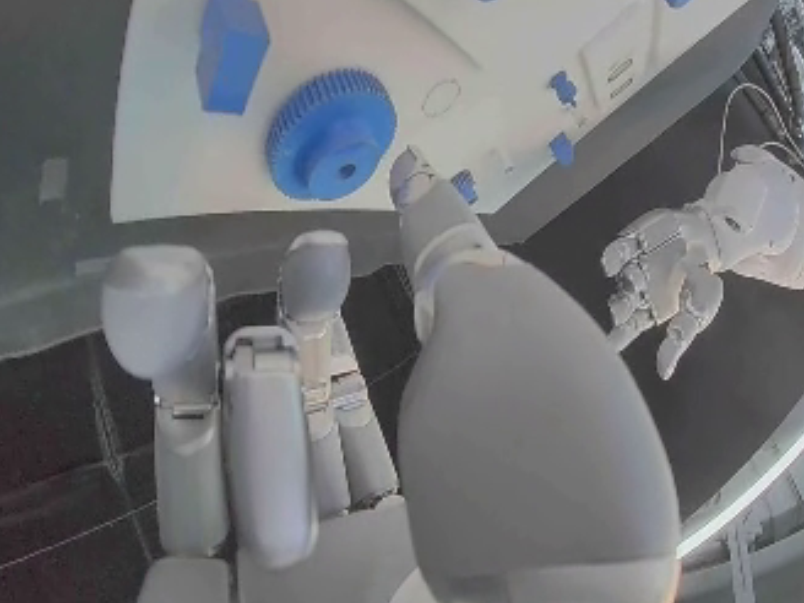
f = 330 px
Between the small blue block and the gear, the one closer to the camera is the small blue block.
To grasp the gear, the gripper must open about 0.046m.
